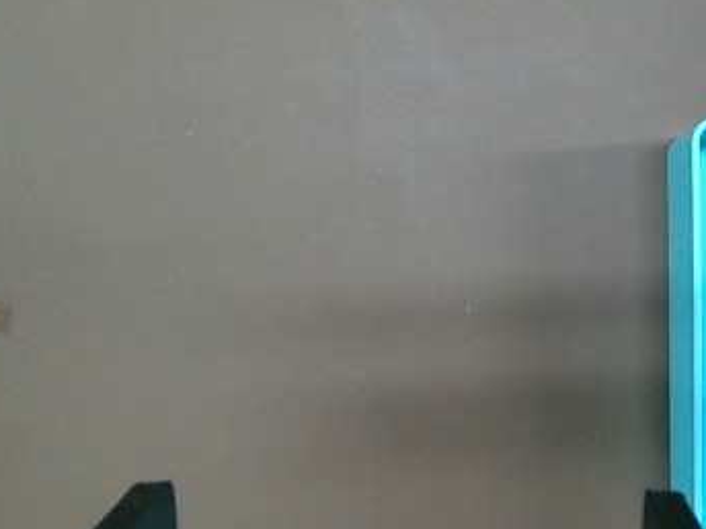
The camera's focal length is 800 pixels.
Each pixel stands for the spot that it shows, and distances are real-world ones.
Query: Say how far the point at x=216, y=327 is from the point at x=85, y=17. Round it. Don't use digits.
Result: Twenty-four centimetres.
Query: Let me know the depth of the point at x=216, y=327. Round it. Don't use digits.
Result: Sixty-one centimetres.
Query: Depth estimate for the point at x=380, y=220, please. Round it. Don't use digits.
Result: Fifty-eight centimetres.
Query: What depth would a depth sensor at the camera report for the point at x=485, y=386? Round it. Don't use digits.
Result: Fifty-nine centimetres.
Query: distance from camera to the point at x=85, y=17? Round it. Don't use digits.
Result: Sixty centimetres.
